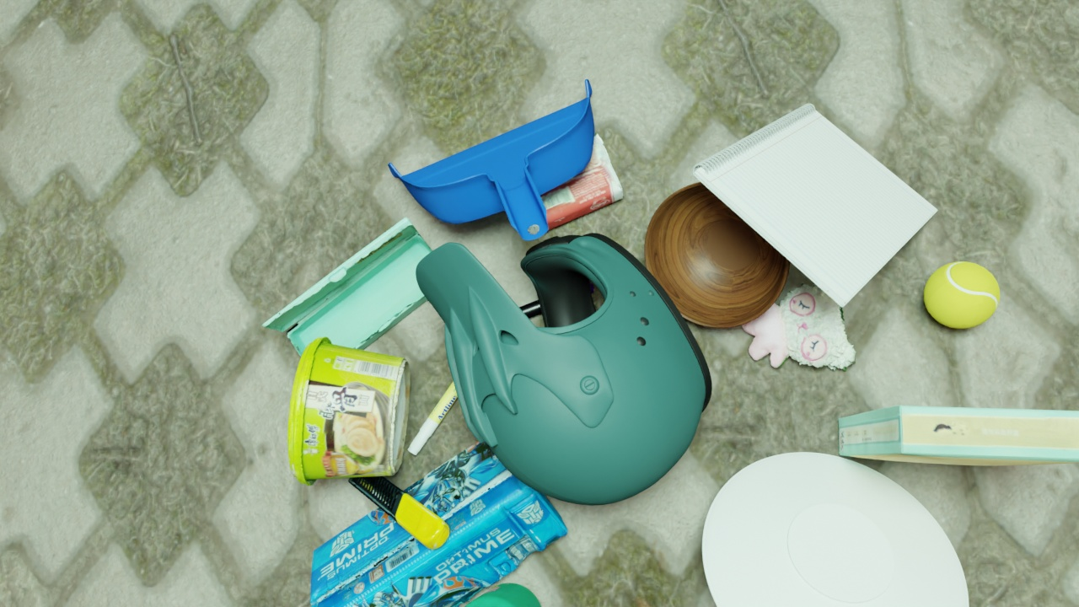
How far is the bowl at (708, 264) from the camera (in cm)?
78.3
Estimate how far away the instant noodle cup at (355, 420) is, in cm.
77.1
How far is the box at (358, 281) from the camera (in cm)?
82.0
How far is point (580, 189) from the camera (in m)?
0.830
